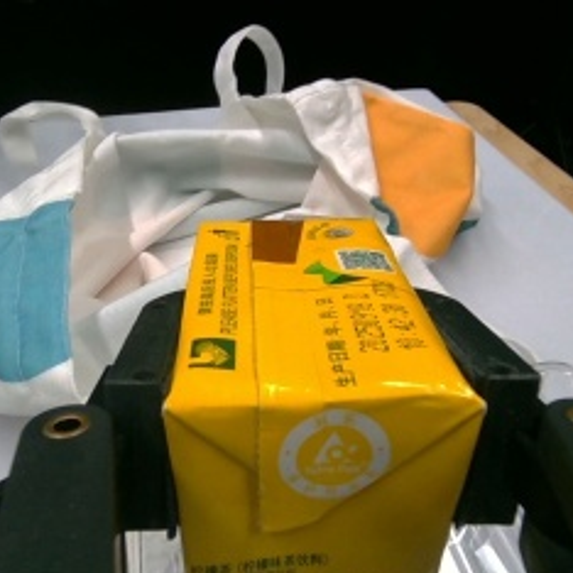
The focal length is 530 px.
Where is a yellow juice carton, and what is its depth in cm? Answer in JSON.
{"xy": [324, 410], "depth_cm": 5.9}
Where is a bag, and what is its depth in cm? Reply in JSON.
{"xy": [23, 292], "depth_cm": 22.6}
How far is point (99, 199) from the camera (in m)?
0.323
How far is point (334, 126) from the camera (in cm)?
33.3
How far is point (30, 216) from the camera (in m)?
0.256
